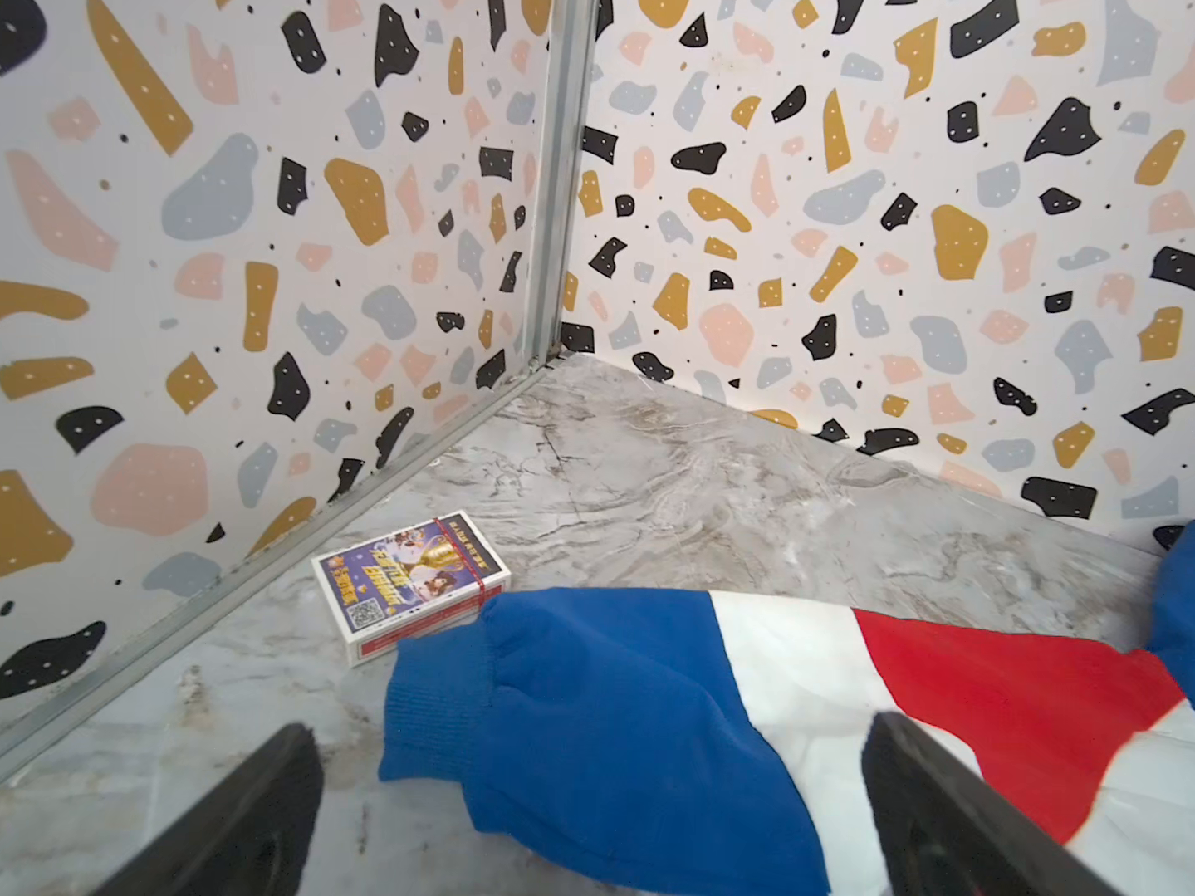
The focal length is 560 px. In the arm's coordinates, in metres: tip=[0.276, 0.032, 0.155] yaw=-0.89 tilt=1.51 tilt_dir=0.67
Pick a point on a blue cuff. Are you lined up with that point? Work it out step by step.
Blue cuff: pixel (437, 707)
Where the gripper would land, going straight down: below the picture
Gap right in the picture ≈ -0.041 m
Gap up in the picture ≈ 0.090 m
Picture right, in the arm's axes = (cos(yaw), sin(yaw)) = (cos(-0.89), sin(-0.89)) = (0.629, -0.777)
Picture up, in the arm's axes = (-sin(yaw), cos(yaw)) = (0.777, 0.629)
Move = gap right × picture right + gap up × picture up = -0.041 × (0.629, -0.777) + 0.090 × (0.777, 0.629) = (0.044, 0.088) m
New position = tip + move = (0.276, 0.032) + (0.044, 0.088) = (0.320, 0.120) m
Distance to move = √(0.044² + 0.088²) = 0.098 m
Lined up (within 0.02 m)? 0.098 ≥ 0.02, so no
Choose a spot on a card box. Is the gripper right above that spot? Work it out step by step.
Card box: pixel (412, 586)
Where the gripper would land, going straight down: below the picture
Gap right in the picture ≈ -0.069 m
Gap up in the picture ≈ 0.159 m
Picture right, in the arm's axes = (cos(yaw), sin(yaw)) = (cos(-0.89), sin(-0.89)) = (0.629, -0.777)
Picture up, in the arm's axes = (-sin(yaw), cos(yaw)) = (0.777, 0.629)
Move = gap right × picture right + gap up × picture up = -0.069 × (0.629, -0.777) + 0.159 × (0.777, 0.629) = (0.080, 0.154) m
New position = tip + move = (0.276, 0.032) + (0.080, 0.154) = (0.356, 0.186) m
Distance to move = √(0.080² + 0.154²) = 0.174 m
Lined up (within 0.02 m)? 0.174 ≥ 0.02, so no
